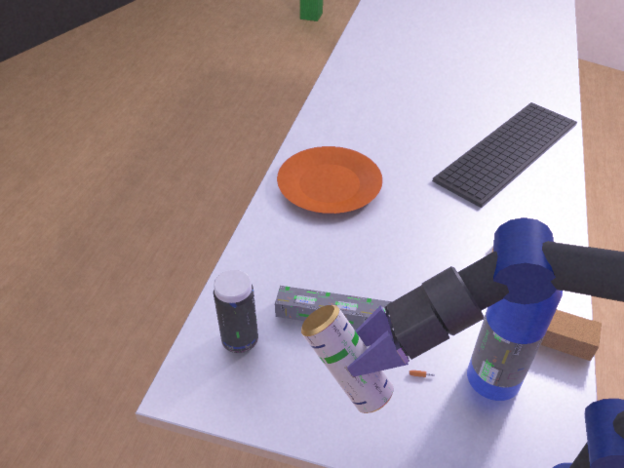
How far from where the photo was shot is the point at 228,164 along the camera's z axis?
2.884 metres

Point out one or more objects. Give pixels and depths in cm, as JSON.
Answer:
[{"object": "bottle", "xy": [509, 345], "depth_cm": 86.3}, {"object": "box", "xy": [573, 334], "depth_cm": 100.4}]

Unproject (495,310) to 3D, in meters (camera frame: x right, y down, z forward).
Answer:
(0.259, 0.108, 0.849)

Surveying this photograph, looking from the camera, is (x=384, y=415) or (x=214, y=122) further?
(x=214, y=122)

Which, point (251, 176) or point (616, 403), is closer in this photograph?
point (616, 403)

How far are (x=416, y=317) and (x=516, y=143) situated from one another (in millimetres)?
893

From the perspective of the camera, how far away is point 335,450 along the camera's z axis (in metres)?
0.902

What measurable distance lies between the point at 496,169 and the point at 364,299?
1.696 feet

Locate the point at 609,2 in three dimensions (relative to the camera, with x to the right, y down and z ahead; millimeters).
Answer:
(1659, -1290, 3352)

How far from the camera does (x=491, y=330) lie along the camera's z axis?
2.865ft

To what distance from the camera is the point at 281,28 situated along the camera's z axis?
3900mm

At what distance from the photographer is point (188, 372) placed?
0.998m

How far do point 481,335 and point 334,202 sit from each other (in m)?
0.490

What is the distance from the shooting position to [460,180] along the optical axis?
133.1 cm

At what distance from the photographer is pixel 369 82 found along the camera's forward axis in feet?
5.450

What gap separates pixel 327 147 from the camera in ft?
4.641

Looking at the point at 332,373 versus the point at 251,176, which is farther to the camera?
the point at 251,176

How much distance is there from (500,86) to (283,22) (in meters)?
2.611
